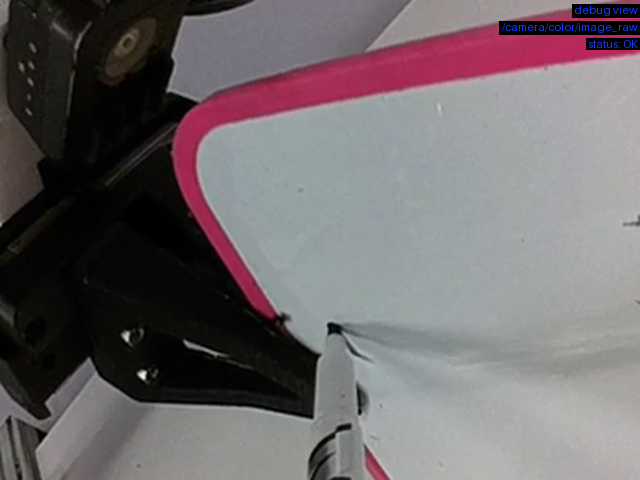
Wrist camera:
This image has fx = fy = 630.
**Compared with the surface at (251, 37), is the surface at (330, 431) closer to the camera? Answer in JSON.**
{"result": true}

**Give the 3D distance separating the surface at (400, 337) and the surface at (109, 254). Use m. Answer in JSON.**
{"result_m": 0.078}

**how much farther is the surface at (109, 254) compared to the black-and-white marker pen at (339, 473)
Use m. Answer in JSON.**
{"result_m": 0.058}

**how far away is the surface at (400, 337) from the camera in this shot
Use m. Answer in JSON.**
{"result_m": 0.132}

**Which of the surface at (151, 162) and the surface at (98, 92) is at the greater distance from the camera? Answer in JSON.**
{"result": "surface at (151, 162)"}

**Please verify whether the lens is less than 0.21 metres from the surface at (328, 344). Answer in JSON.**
{"result": true}

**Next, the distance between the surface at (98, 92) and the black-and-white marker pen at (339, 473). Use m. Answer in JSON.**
{"result_m": 0.090}

